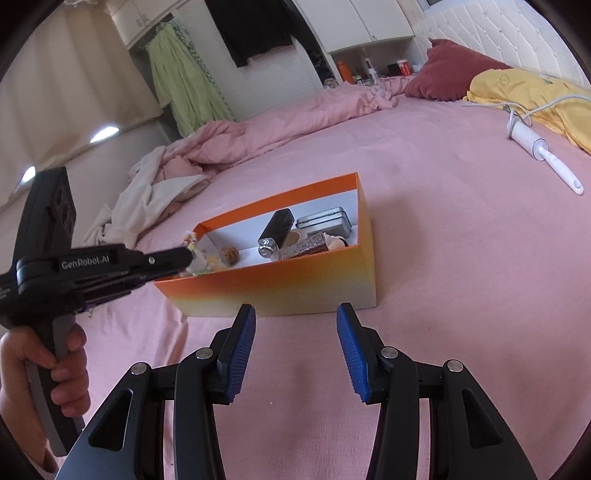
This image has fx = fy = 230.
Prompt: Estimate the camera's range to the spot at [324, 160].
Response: 48.1 centimeters.

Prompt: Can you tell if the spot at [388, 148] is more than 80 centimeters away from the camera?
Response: No.

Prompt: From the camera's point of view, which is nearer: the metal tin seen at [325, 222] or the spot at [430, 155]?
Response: The metal tin seen at [325, 222].

